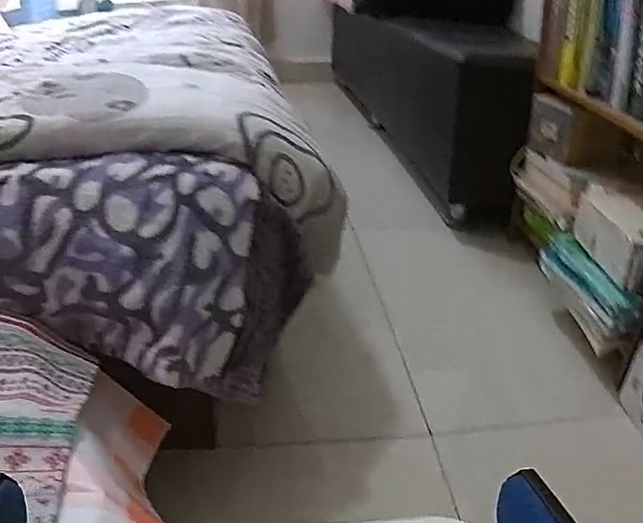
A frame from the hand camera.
black bench (x, y):
436,89
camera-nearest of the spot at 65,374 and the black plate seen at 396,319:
not in frame
